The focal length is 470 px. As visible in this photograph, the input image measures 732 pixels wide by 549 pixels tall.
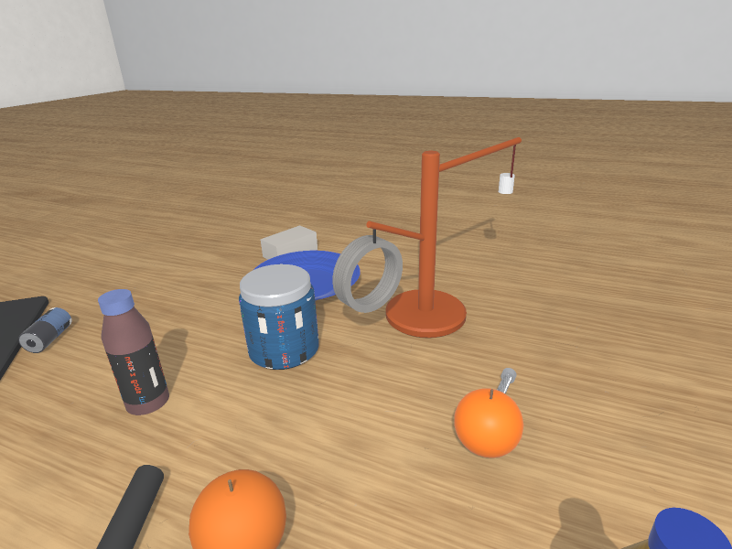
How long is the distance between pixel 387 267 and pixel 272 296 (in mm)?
163

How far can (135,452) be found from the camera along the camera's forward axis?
18.28 inches

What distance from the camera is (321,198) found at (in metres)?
1.152

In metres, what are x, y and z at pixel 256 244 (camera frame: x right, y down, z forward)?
(-0.211, -0.057, 0.910)

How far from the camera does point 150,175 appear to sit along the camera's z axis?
1389 mm

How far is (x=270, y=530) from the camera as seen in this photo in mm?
340

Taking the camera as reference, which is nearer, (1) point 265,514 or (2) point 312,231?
(1) point 265,514

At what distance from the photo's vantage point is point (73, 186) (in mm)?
1310

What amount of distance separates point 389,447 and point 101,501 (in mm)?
262

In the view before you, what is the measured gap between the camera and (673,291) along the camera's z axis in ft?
2.321

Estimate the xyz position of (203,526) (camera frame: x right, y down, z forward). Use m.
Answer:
(-0.114, 0.177, 0.331)

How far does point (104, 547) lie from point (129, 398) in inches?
6.81

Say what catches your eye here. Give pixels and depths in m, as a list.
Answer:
- block (289, 242): 0.829 m
- jar (279, 316): 0.530 m
- cap (506, 183): 0.687 m

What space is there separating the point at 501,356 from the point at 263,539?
35.4 cm

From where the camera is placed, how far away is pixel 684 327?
0.625 meters

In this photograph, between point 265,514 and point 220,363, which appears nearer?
point 265,514

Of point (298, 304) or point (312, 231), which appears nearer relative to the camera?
point (298, 304)

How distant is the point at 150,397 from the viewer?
19.90 inches
